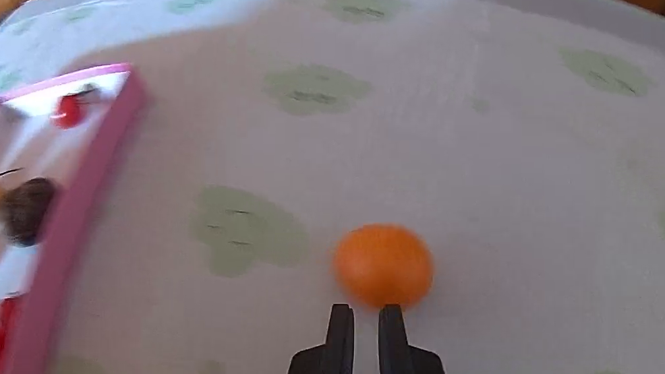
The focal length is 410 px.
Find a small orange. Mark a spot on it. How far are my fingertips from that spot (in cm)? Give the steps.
Where the fingertips would meet: pixel (368, 319), depth ≈ 12.9 cm
Small orange: pixel (382, 264), depth ≈ 15.0 cm
Ahead = object depth - fingertip depth = 15.0 - 12.9 = 2.1 cm
Right of the fingertips ≈ 0.5 cm
Down from the fingertips ≈ -1.6 cm
Distance = √(ahead² + right² + down²) = √(2.1² + 0.5² + (-1.6)²) = 2.7 cm
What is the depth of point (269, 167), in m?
0.206
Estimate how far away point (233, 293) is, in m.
0.171
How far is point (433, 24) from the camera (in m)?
0.257
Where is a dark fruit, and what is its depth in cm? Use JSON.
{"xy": [24, 207], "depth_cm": 17.4}
